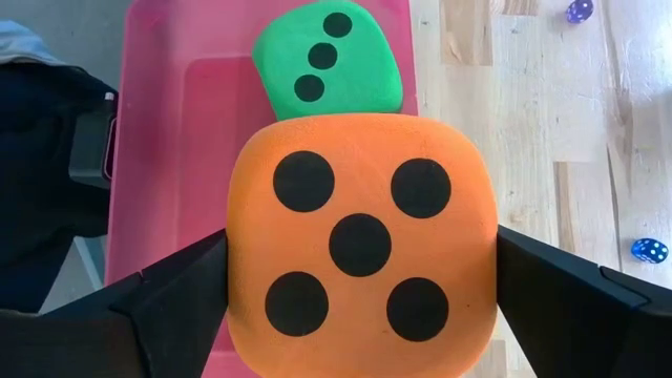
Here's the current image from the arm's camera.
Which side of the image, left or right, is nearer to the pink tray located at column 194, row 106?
Left
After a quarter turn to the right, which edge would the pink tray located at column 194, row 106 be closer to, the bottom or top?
Top
